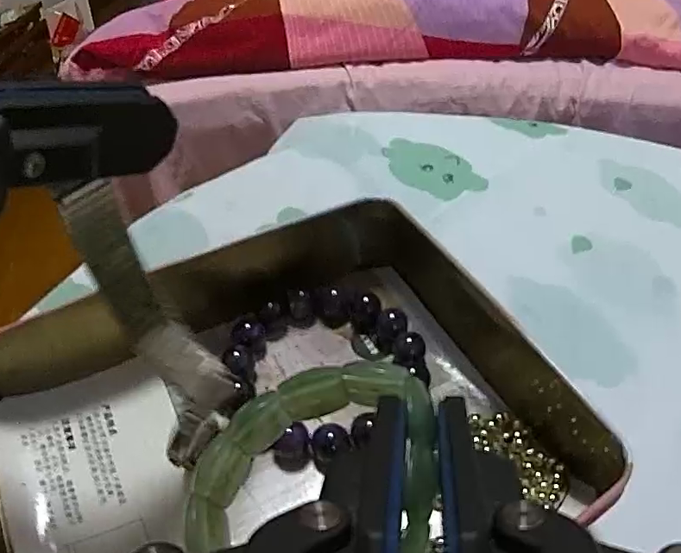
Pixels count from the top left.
From the lens, the tin located at (x=518, y=373) is about 7 inches away.
Measured from the camera, the printed leaflet located at (x=86, y=468) is 7 inches away.
Looking at the spot at (x=555, y=435) and the bed located at (x=518, y=19), the one further back is the bed located at (x=518, y=19).
In camera coordinates, the spot at (x=105, y=319) has a depth of 7 inches.
From the bed located at (x=518, y=19) to the spot at (x=555, y=435) it is 30 inches.
Looking through the camera, the spot at (x=608, y=308) is about 9 inches away.
The distance between the lens and the spot at (x=337, y=55) is 29 inches.
The spot at (x=45, y=279) appears at a camera distance of 47 inches.
